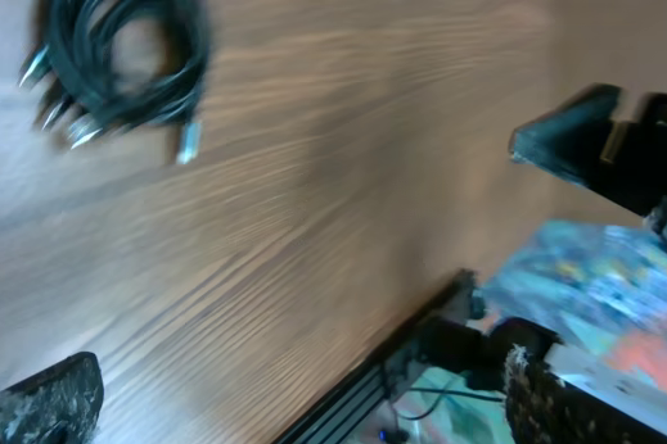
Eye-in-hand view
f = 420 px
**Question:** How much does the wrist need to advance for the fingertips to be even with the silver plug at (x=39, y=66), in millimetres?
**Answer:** Approximately 196 mm

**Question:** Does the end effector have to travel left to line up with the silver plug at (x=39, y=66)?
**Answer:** Yes

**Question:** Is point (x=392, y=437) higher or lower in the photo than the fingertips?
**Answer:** Lower

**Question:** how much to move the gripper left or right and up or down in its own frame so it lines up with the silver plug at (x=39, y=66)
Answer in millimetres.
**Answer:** Left: 162 mm; up: 52 mm

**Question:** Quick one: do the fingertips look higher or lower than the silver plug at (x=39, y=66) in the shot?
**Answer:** Lower

